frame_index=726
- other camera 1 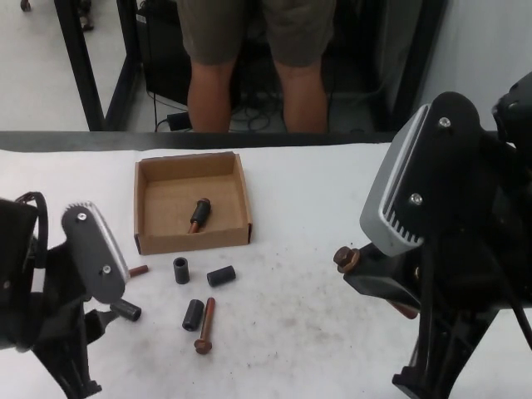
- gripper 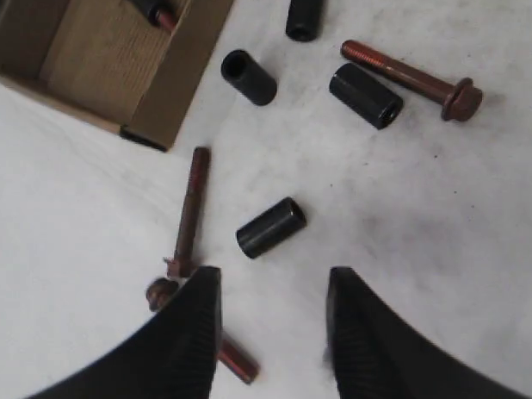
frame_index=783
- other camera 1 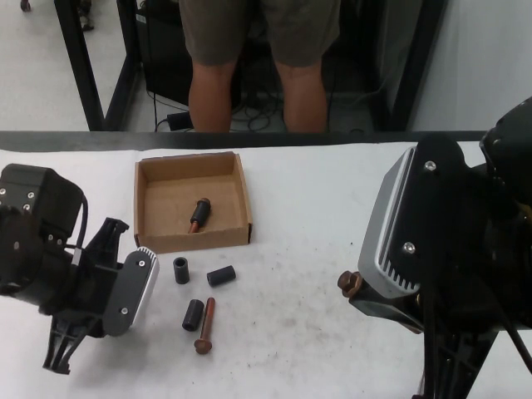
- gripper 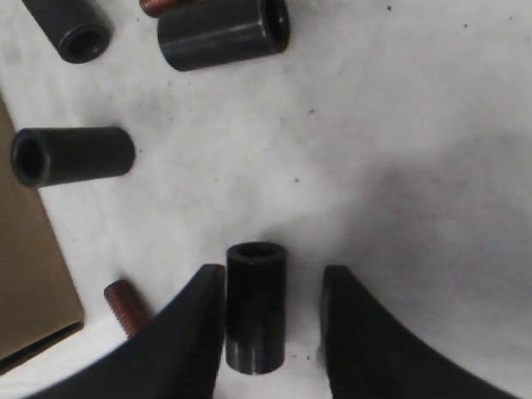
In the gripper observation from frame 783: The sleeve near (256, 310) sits 116 mm from the camera.
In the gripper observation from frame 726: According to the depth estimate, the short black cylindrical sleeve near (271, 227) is 212 mm from the camera.
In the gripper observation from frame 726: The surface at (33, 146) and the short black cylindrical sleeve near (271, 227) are 217 mm apart.
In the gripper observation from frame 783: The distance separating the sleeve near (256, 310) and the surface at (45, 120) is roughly 112 mm.
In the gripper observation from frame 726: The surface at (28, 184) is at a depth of 320 mm.
